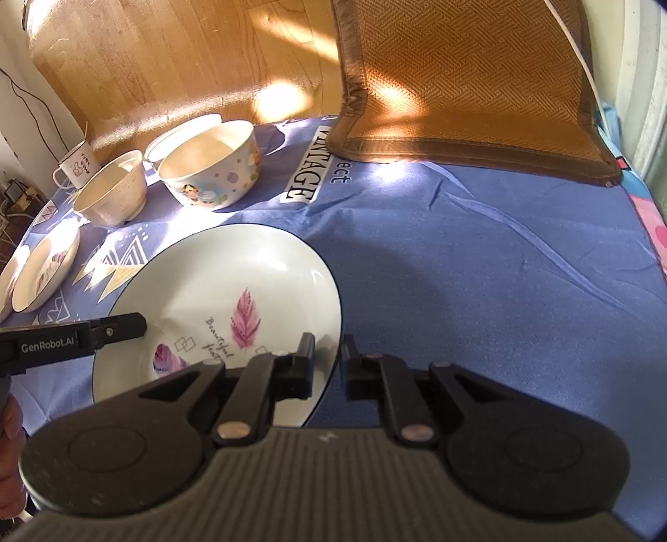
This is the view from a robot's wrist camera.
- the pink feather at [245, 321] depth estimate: 180 mm
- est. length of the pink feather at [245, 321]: 29 mm
